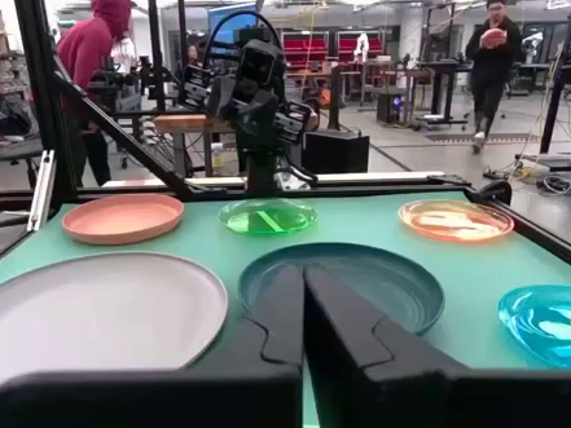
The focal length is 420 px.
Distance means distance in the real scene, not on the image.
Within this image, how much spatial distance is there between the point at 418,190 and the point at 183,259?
0.474 metres

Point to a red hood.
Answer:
[111,10]

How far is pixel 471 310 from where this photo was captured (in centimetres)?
42.9

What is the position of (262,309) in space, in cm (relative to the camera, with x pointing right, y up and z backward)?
(-0.4, -1.8, -7.8)

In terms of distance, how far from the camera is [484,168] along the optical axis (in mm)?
3684

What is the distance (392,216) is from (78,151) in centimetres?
56.8

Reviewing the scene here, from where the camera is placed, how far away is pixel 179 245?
577 mm

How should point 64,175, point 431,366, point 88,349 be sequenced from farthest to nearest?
1. point 64,175
2. point 88,349
3. point 431,366

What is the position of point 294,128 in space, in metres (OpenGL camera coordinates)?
(0.012, 0.119, -0.597)

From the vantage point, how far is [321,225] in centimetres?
64.3

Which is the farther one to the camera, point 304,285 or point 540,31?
point 540,31

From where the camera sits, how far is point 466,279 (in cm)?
48.5

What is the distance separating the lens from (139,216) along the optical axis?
0.676 metres

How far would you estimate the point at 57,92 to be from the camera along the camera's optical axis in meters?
0.687

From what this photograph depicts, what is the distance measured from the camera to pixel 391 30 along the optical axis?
15.762ft

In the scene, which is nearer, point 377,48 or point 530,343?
point 530,343

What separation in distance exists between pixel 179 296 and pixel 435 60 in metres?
5.125

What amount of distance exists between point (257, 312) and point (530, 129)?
5.344 meters
